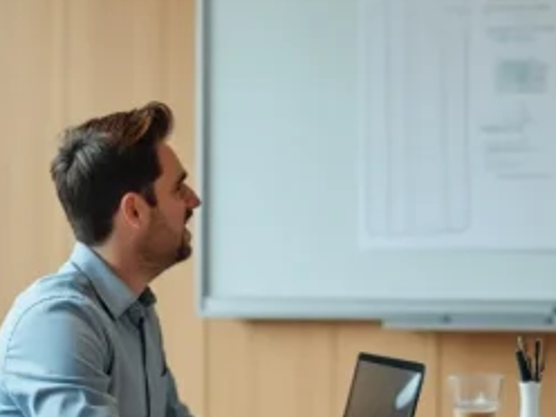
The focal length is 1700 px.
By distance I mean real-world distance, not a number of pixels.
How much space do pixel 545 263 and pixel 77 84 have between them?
1.25 m

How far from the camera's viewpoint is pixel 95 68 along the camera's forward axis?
4.31 m

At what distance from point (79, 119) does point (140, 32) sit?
267 mm

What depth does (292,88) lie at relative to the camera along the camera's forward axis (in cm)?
420

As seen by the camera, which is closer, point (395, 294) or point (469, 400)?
point (469, 400)

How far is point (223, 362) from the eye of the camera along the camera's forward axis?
426cm

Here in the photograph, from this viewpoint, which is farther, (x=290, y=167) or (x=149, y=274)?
(x=290, y=167)

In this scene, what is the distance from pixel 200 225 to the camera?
13.9ft

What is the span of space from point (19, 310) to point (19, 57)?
1868mm

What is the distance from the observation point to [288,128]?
165 inches

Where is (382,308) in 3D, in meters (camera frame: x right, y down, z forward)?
(0.25, 0.24, 4.17)

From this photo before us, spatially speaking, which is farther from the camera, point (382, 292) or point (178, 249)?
point (382, 292)

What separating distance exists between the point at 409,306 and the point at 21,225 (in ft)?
3.27

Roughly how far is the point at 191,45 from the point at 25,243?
647 millimetres

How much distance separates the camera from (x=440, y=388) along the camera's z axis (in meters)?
4.18

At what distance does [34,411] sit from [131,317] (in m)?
0.30

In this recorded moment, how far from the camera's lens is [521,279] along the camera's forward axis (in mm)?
4122

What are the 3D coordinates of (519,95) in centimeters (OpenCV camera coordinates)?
(59, -28, 412)

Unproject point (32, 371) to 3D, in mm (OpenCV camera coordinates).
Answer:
(-349, 233, 2474)

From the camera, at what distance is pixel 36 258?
4.34 m

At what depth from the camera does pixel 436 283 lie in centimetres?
416
